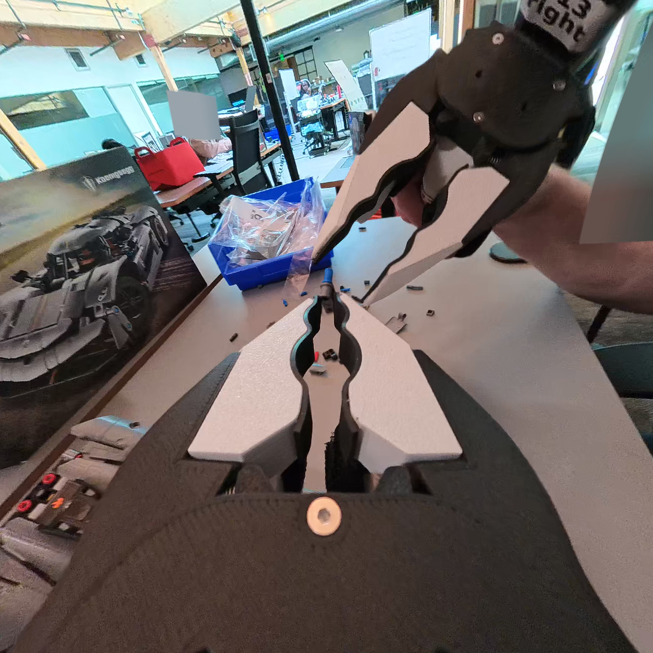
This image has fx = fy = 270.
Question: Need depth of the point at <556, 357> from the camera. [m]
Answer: About 0.28 metres.

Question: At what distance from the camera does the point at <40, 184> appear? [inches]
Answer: Close to 13 inches.

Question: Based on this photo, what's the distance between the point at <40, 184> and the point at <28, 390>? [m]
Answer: Approximately 0.25 metres.

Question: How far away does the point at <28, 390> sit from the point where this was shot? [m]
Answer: Approximately 0.34 metres.

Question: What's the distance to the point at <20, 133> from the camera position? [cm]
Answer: 466 centimetres from the camera.

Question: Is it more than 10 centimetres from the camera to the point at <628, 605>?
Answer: Yes.

